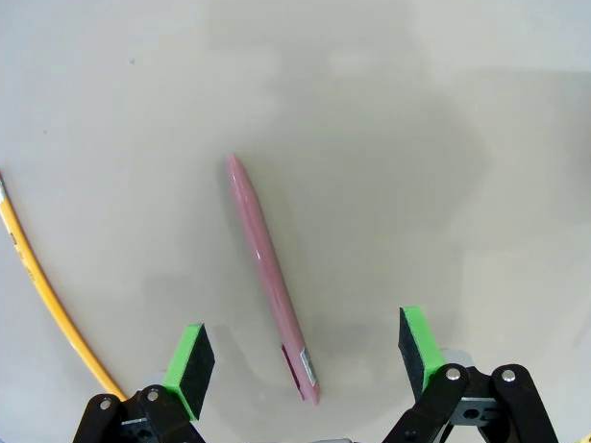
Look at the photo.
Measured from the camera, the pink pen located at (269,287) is 0.16 meters away.
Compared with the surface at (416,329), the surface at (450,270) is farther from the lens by 0.04 meters.
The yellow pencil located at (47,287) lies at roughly 0.16 meters from the camera.
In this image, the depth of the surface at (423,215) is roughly 0.15 meters.
